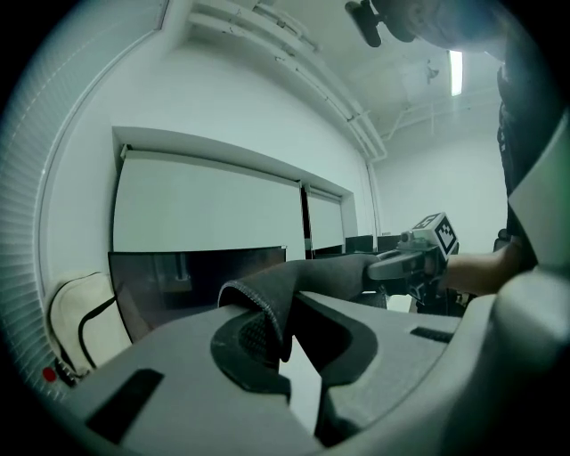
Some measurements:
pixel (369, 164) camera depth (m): 2.410
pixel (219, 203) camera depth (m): 0.755
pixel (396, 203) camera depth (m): 2.224
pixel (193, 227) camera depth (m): 0.654
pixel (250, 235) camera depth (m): 0.865
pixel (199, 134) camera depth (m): 0.557
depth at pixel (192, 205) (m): 0.657
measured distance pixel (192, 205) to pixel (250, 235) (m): 0.395
